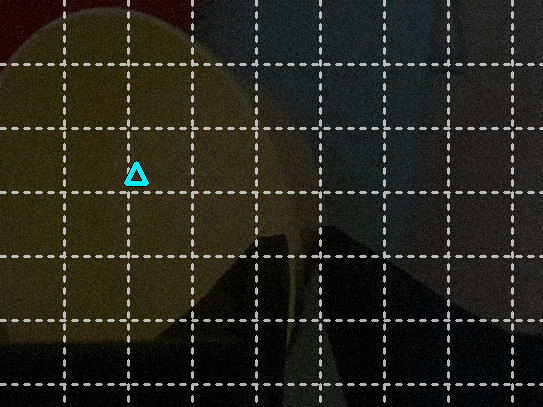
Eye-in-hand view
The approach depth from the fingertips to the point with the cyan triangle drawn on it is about 4.9 cm.
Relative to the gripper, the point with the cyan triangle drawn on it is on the left.
